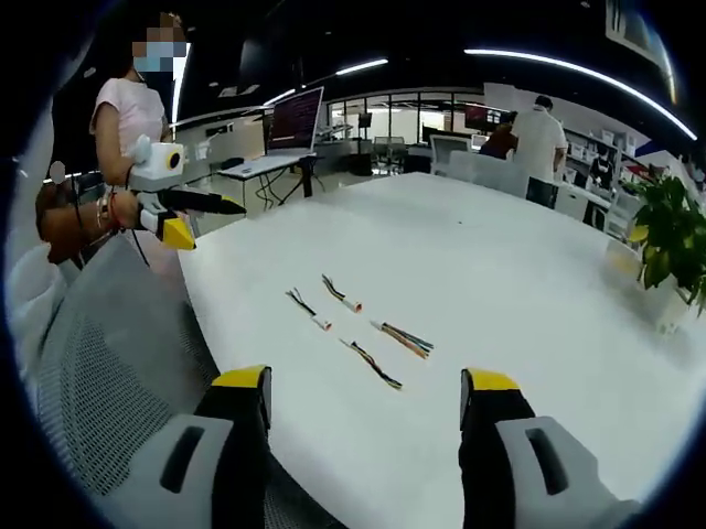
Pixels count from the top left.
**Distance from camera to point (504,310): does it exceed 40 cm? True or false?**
false

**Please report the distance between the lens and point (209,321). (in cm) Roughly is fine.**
The depth is 28 cm.

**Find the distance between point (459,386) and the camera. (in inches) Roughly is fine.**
8 in, roughly.

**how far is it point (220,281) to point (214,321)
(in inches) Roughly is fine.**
Best guess: 4 in.

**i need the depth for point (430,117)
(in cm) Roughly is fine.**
Its depth is about 427 cm.

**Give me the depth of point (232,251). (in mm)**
461 mm from the camera.

